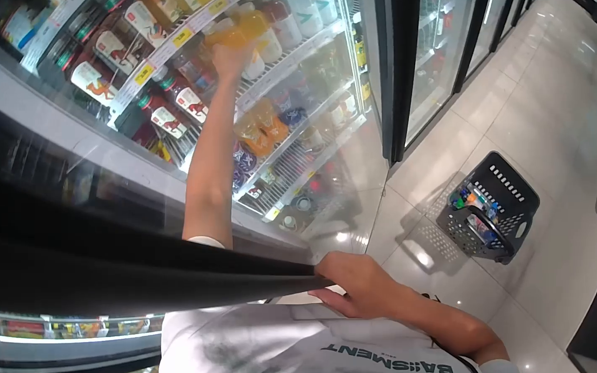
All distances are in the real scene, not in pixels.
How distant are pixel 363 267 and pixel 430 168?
148.1 centimetres

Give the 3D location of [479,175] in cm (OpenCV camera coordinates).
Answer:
(106.0, -9.1, 124.2)

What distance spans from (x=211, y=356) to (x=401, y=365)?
213mm

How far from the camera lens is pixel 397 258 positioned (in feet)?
4.804

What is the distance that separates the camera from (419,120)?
1.312m

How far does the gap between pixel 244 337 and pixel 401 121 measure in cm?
93.2

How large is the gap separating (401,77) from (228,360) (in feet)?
2.583

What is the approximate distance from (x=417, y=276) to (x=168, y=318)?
60.21 inches

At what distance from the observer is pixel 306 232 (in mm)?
1271

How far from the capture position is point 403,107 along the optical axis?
0.840m

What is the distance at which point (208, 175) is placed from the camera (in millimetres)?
391

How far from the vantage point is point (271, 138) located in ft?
2.834

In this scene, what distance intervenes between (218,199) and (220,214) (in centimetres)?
2.5

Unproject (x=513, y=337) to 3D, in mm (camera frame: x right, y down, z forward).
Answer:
(1365, 961, 995)

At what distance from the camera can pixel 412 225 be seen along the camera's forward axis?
1.479 metres

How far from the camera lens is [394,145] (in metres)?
1.088

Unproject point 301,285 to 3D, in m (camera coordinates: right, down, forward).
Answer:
(0.001, 0.123, 0.304)

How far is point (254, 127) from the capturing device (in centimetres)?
75.1
